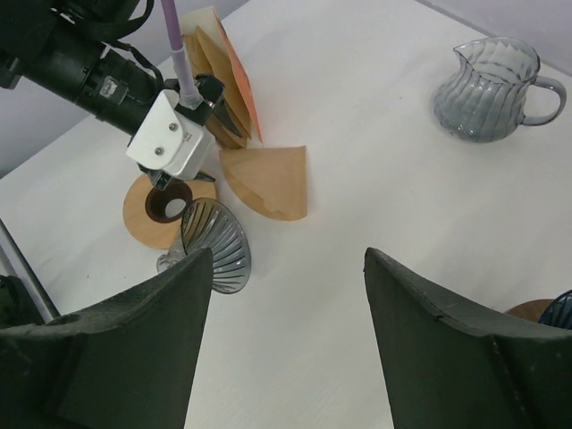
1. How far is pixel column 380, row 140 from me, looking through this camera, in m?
0.470
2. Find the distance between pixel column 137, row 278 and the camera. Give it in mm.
426
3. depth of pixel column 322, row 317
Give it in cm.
38.4
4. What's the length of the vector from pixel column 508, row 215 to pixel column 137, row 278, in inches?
17.7
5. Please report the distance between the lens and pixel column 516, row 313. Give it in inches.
9.2
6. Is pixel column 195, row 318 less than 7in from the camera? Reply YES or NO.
YES
